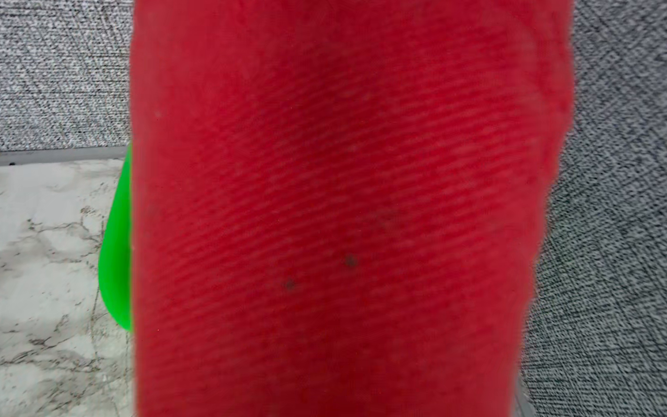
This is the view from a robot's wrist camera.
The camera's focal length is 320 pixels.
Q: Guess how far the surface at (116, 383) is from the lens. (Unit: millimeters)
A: 294 millimeters.
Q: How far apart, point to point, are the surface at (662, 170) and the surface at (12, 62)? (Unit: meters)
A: 0.583 meters.
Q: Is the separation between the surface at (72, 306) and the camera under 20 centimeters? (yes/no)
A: No.
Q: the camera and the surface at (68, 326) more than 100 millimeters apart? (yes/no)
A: Yes.
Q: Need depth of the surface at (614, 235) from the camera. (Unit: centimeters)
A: 29.8 centimeters.
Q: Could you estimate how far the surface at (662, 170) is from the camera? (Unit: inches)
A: 10.2 inches.
